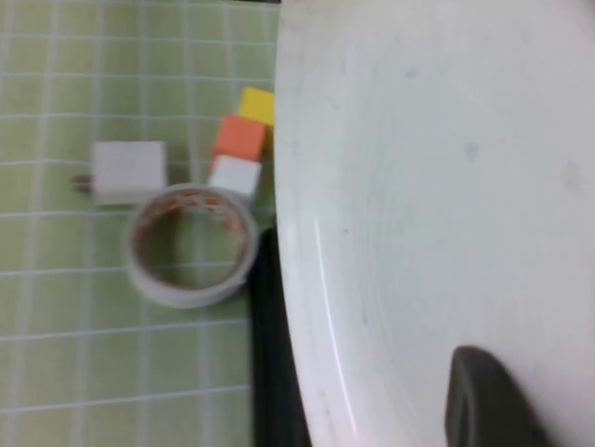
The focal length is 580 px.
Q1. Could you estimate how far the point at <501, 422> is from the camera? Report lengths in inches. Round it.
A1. Approx. 3 in

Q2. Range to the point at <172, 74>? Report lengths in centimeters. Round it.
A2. Approx. 53 cm

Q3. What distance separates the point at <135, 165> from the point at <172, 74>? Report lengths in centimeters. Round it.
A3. Approx. 13 cm

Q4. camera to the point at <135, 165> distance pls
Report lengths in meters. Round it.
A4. Approx. 0.44 m

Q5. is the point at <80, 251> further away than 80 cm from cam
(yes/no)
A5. No

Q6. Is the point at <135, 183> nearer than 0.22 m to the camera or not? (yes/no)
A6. No

